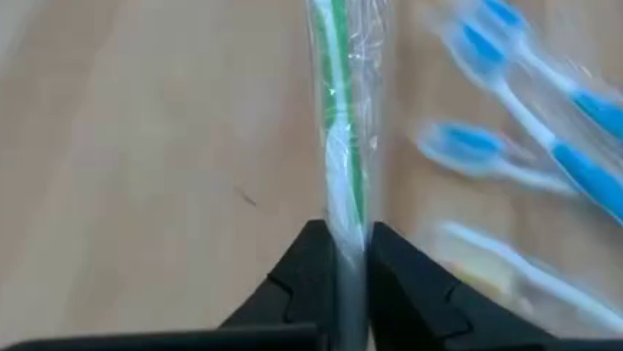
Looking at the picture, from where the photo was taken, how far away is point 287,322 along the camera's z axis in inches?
2.47

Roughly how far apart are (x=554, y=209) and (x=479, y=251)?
0.036m

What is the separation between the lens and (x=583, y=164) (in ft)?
0.614

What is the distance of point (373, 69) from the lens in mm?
204

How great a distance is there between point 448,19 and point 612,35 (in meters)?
0.078

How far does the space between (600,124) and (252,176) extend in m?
0.149

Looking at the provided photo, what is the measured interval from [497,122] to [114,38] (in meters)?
0.183

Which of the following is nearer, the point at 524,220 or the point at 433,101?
the point at 524,220

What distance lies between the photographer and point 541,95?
205mm

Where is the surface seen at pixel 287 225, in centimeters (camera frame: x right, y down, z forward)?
(-0.9, 1.9, 18.1)

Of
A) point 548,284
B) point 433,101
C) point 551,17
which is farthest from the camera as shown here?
point 551,17

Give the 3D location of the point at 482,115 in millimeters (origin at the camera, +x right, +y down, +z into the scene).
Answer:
(74, -26, 201)

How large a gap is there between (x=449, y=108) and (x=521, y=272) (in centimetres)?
7.4

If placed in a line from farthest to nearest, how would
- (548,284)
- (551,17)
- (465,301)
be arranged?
(551,17), (548,284), (465,301)

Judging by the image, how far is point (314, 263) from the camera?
8.3 centimetres

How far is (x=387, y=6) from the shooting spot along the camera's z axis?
229 mm

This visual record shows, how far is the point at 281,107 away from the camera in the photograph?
0.669ft

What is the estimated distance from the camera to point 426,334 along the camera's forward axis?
6.3cm

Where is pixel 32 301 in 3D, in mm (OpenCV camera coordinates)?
(-101, 46, 168)

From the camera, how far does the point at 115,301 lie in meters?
0.169

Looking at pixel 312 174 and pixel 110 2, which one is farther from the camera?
pixel 110 2

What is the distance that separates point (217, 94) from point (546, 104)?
14.5cm

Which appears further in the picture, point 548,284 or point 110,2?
point 110,2
